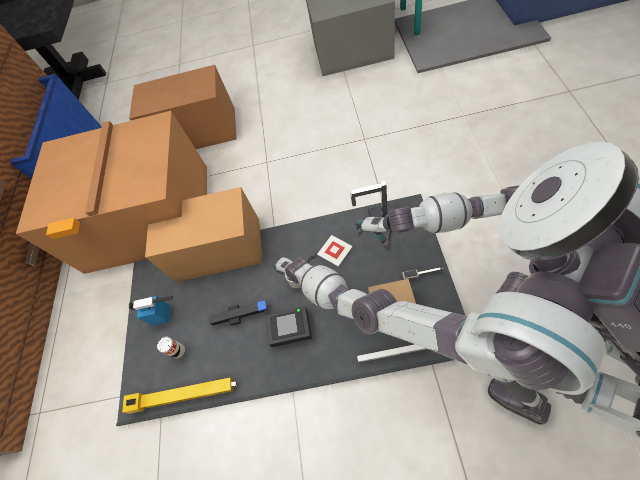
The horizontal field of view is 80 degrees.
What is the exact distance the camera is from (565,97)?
217.8cm

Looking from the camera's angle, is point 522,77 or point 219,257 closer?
point 219,257

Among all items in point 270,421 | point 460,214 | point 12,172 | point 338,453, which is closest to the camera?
point 460,214

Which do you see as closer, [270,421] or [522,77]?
[270,421]

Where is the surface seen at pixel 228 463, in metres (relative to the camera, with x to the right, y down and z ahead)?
(-0.370, 0.905, 1.542)

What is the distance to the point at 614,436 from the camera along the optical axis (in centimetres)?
138.1

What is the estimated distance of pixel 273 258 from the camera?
77.23 inches

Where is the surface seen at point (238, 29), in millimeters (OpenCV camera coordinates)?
(-654, -1689, 3056)

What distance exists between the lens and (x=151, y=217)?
178.7cm

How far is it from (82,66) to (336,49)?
2.065 m

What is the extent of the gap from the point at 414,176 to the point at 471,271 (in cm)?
61.3

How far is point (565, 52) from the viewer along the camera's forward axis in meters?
2.350

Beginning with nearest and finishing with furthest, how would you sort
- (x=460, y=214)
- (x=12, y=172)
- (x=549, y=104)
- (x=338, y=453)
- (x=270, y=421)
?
(x=460, y=214) < (x=338, y=453) < (x=270, y=421) < (x=12, y=172) < (x=549, y=104)

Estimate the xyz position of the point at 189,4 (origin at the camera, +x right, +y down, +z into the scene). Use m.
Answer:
(-1.156, -2.086, 3.374)

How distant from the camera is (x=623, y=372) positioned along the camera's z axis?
147.3 cm

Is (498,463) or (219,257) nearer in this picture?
(498,463)

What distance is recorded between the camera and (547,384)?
764mm

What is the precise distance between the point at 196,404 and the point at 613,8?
3399mm

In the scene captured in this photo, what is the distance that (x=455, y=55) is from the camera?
2.460 m

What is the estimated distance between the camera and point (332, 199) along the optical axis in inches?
82.46

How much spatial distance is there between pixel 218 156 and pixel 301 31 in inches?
50.35

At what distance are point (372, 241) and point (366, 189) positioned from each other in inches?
12.22

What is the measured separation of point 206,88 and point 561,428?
2351mm
